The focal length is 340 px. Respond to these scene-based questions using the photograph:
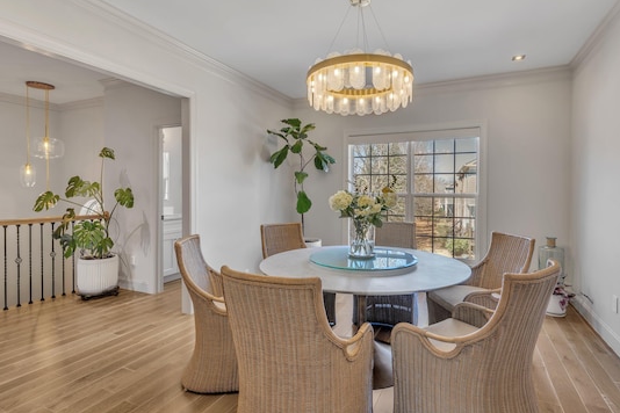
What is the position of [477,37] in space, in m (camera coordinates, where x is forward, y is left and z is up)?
(2.98, -1.55, 1.56)

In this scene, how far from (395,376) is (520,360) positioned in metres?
0.59

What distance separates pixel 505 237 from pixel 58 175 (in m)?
6.91

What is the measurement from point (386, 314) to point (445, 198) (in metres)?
1.99

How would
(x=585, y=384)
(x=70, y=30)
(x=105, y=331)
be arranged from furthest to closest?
(x=105, y=331) > (x=70, y=30) > (x=585, y=384)

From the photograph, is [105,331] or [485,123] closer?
[105,331]

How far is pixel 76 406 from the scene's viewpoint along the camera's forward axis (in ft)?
6.93

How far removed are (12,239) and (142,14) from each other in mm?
4763

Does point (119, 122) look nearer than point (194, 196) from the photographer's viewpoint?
No

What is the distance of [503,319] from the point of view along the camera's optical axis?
52.2 inches

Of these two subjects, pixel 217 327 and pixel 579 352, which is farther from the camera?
pixel 579 352

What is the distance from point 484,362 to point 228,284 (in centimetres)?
112

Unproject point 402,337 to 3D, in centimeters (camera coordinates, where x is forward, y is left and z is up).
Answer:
(165, -46, -64)

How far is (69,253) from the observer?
4.11 m

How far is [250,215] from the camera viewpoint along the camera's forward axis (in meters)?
4.47

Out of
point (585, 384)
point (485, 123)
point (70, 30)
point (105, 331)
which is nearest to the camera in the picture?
point (585, 384)

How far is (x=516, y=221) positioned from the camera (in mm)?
3901

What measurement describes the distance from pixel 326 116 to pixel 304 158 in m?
0.71

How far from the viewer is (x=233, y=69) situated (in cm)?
399

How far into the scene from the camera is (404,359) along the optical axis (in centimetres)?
166

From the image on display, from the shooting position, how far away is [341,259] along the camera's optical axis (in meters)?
2.39

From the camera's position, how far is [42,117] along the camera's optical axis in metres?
5.92

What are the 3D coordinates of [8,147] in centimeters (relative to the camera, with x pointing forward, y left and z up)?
(553, 457, 90)
